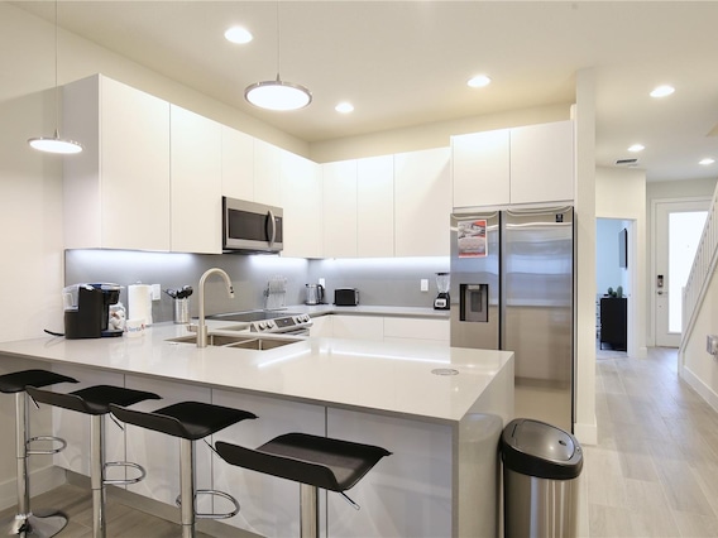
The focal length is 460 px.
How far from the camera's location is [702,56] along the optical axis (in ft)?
10.9

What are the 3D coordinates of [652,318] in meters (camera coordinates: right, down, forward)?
(4.94, 0.84, 7.88)

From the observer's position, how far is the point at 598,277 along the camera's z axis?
8568mm

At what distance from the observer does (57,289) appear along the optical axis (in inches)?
106

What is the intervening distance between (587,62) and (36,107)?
367cm

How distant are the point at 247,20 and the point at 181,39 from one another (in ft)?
1.71

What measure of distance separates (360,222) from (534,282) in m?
1.83

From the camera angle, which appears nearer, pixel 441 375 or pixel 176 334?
pixel 441 375

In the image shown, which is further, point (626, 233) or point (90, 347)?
point (626, 233)

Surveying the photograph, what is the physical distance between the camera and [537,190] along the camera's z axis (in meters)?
3.73

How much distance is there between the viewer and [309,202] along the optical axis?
4587 millimetres

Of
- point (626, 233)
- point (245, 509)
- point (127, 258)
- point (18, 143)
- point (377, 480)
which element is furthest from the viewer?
point (626, 233)

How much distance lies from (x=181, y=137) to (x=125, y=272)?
100cm

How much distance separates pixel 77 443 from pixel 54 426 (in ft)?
0.84

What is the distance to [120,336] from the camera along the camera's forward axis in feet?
8.79

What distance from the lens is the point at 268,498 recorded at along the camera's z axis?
193cm

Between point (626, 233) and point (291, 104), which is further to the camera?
point (626, 233)

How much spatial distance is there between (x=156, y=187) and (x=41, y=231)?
69 centimetres

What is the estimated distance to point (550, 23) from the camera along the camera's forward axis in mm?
2828

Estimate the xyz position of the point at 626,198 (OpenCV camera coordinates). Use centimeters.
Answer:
(392, -103, 687)

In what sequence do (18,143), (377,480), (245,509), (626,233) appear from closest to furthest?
1. (377,480)
2. (245,509)
3. (18,143)
4. (626,233)

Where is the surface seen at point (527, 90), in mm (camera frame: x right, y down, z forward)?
(1403, -1491, 3866)

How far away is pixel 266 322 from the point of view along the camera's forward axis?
3.47 m
